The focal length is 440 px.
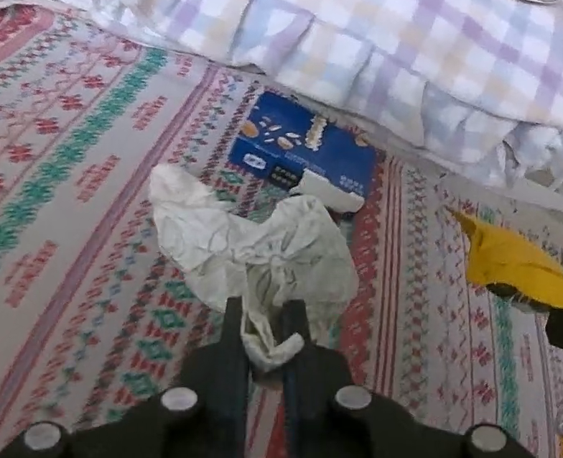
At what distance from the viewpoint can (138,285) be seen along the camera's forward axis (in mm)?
200

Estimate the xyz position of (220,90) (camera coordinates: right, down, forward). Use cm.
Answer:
(-4.5, -10.2, 31.4)

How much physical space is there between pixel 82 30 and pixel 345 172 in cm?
22.7

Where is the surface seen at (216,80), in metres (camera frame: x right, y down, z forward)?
(-0.048, -0.109, 0.312)

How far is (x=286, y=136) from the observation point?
275 millimetres

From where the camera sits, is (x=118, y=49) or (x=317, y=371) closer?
(x=317, y=371)

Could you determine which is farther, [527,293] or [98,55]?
[98,55]

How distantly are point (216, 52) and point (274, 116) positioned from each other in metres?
0.062

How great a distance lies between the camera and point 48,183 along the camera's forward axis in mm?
211

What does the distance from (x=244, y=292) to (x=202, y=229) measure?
0.030m

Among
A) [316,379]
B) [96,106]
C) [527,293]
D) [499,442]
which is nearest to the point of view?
[499,442]

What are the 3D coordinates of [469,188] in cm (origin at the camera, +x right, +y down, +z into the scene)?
(16.9, -3.4, 37.1)

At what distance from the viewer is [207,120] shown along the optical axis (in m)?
0.292

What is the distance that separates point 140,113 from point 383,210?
0.588 feet

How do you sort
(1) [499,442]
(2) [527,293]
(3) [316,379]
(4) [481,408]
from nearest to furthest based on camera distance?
(1) [499,442] → (3) [316,379] → (2) [527,293] → (4) [481,408]

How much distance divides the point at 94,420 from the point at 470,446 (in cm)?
14.5

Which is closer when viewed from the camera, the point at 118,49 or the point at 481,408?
the point at 481,408

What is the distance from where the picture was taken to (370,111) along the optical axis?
0.305 meters

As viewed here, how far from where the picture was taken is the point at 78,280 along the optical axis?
188 millimetres

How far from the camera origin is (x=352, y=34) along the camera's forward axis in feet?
0.911

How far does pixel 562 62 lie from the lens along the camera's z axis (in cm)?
27.6

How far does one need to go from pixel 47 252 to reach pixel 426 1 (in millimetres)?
290

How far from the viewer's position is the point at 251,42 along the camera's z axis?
0.914 feet
